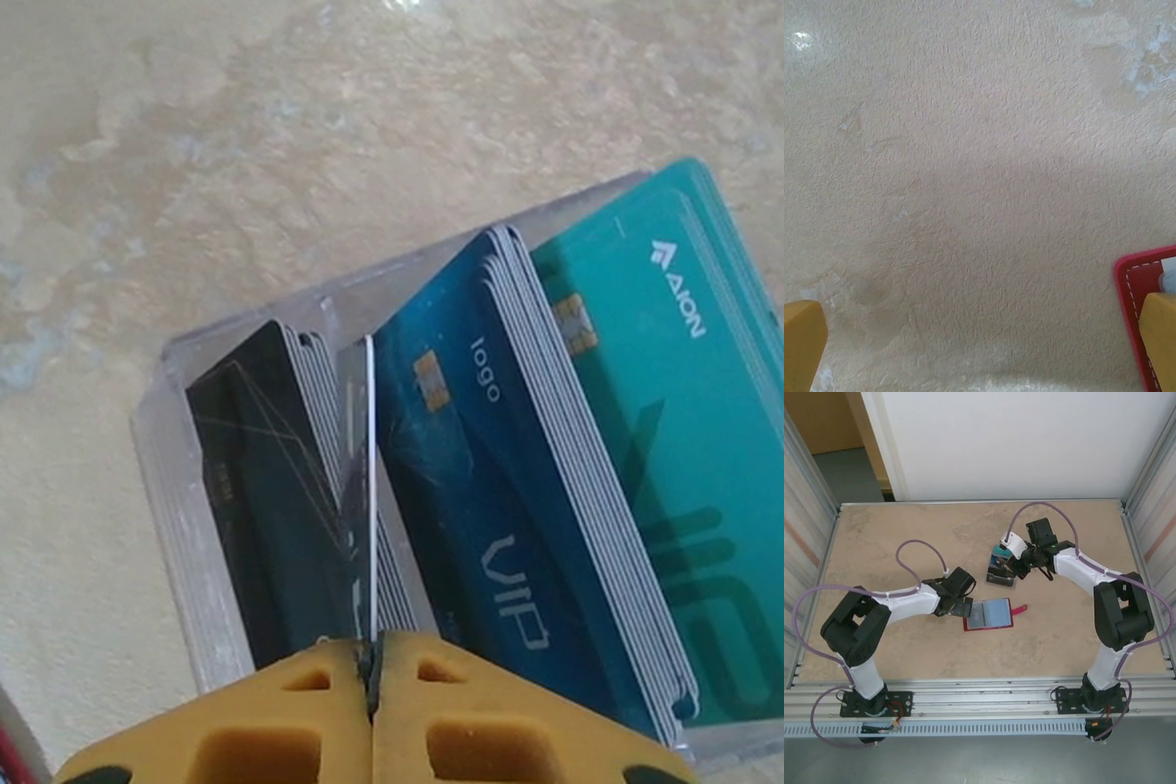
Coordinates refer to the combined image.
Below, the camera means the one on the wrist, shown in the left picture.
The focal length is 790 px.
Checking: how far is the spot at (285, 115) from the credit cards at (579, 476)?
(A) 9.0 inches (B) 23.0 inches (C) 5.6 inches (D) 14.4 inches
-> (C)
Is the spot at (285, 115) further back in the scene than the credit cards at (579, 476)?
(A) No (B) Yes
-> (B)
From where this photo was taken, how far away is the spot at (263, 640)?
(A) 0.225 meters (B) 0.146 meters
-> (B)
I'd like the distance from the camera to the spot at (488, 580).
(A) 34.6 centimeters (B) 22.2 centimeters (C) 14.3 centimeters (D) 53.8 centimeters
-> (C)
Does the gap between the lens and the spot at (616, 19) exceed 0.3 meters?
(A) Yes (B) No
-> (B)
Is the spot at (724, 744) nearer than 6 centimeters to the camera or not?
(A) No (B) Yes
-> (A)
